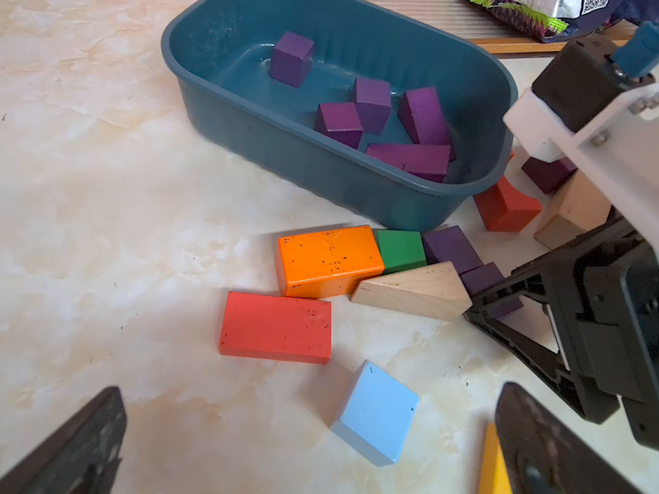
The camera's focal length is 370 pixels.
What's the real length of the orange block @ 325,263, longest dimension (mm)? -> Approximately 61 millimetres.
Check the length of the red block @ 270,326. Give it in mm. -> Approximately 58 millimetres.
